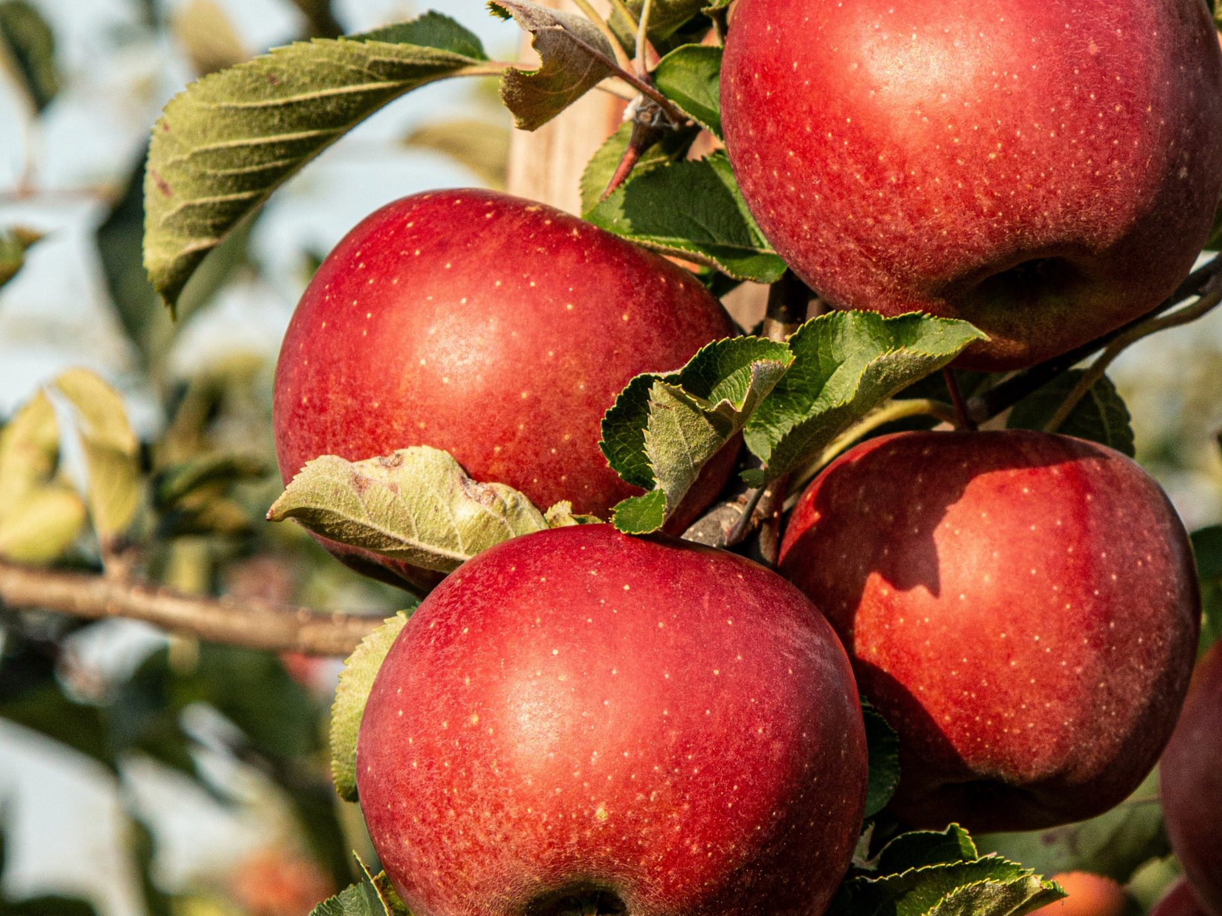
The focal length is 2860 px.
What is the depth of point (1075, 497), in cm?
45.5
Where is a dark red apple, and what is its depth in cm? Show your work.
Location: (612, 763)
Edge pixels: (359, 773), (866, 747)
Size in pixels = √((866 − 359)² + (773 − 747)²) = 508 px
Real size ≈ 7.2 cm
Depth = focal length × real size / size in pixels = 2860 × 7.2 / 508 = 40.5 cm
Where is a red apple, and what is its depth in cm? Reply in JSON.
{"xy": [979, 107], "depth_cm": 42.0}
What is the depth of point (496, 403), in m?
0.446
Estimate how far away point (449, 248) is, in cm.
46.0
